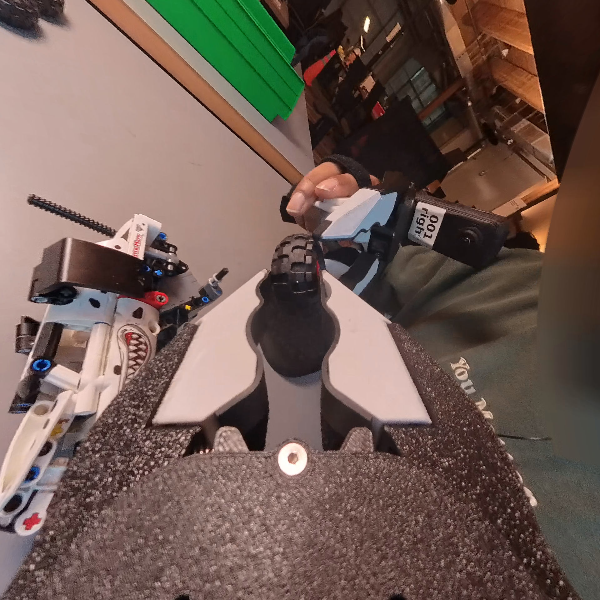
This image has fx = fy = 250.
<question>the camera and point (316, 317) more than 50 centimeters apart?</question>
<answer>no</answer>
<question>the camera and the grey table at (113, 130) more than 60 centimeters apart?</question>
<answer>no</answer>
<question>the camera and the knobby black wheel at (293, 267) more than 8 centimeters apart?</question>
<answer>yes</answer>
<question>the camera and point (522, 511) more than 2.9 centimeters apart?</question>
<answer>yes</answer>
<question>the camera and point (141, 28) more than 59 centimeters apart?</question>
<answer>no</answer>
<question>the camera and point (558, 49) more than 200 centimeters apart?</question>
<answer>yes</answer>
<question>So how far is the knobby black wheel at (293, 267) from point (141, 28)? Tell me briefly.</question>
<answer>Around 49.9 centimeters, point to point.</answer>
<question>Relative to the camera, is point (572, 581) farther off than point (80, 3)?</question>
<answer>no</answer>
